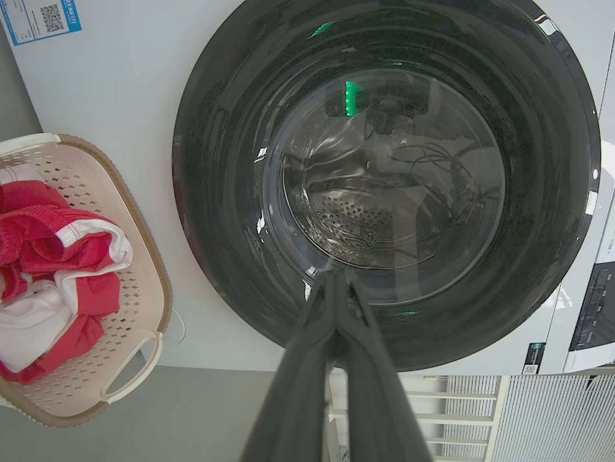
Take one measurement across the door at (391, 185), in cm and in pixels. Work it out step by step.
Physical size ≈ 42.9 cm
Edge pixels: (173, 185), (598, 185)
Apparent size = 598 − 173 = 425 px
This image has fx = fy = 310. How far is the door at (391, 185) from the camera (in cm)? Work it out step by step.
Depth = focal length × physical size ÷ apparent size = 310 × 42.9 ÷ 425 = 31.3 cm
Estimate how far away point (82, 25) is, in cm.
31.4
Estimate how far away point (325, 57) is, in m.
0.294
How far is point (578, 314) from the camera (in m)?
0.400
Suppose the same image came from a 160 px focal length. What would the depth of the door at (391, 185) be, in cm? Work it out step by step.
Depth = focal length × physical size ÷ apparent size = 160 × 42.9 ÷ 425 = 16.2 cm
